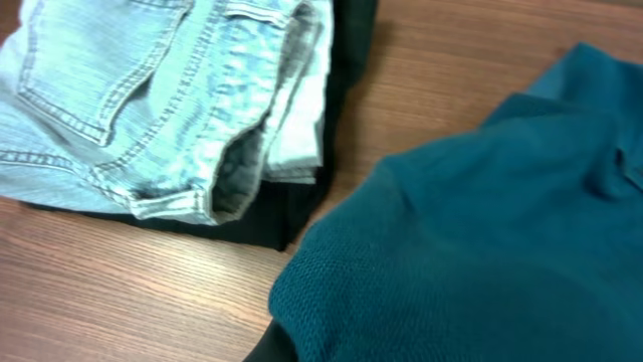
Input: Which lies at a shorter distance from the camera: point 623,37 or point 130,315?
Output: point 130,315
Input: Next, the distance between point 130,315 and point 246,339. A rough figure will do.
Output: 0.09m
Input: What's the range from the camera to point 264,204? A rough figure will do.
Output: 0.24m
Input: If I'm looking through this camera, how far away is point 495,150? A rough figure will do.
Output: 0.23m
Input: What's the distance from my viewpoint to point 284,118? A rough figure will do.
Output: 0.22m
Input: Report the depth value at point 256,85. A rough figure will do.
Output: 0.23m
